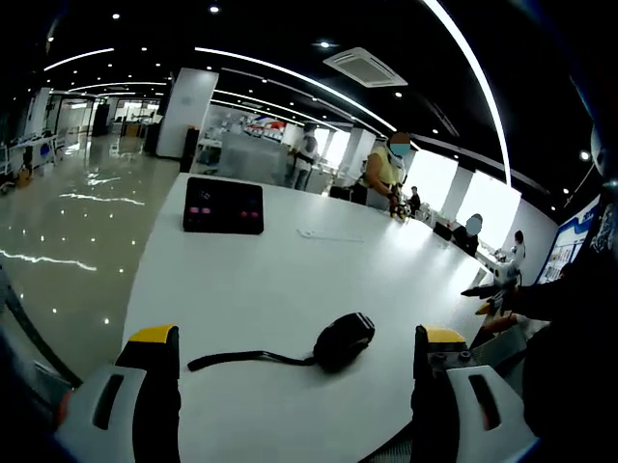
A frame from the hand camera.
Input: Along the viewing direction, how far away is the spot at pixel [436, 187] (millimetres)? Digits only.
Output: 5072
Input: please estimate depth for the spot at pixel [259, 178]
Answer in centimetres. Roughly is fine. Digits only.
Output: 120
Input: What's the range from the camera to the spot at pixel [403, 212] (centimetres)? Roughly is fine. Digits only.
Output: 155
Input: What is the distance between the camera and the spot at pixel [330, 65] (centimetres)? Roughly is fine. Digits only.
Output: 211
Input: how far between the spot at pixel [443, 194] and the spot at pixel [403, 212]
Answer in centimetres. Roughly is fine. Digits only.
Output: 480
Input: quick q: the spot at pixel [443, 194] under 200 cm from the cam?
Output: No
